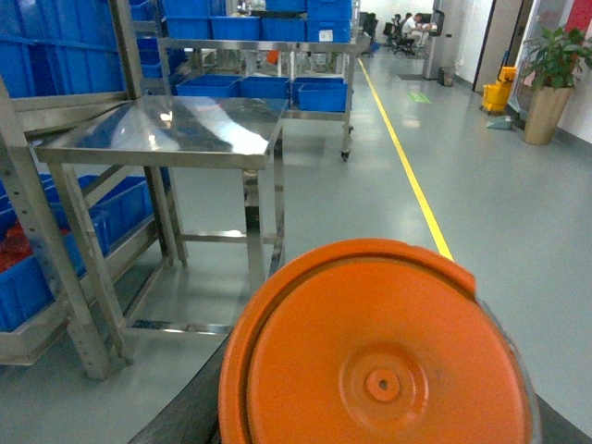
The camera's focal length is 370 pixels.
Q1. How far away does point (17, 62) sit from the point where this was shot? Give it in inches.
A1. 38.0 inches

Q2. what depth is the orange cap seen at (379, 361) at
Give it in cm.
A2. 7.3 centimeters

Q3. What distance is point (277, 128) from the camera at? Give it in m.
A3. 1.105 meters

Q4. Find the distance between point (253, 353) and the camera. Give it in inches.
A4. 2.8 inches

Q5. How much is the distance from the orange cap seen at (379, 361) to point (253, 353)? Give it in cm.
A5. 2.5 centimeters

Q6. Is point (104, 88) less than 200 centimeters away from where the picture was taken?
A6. Yep

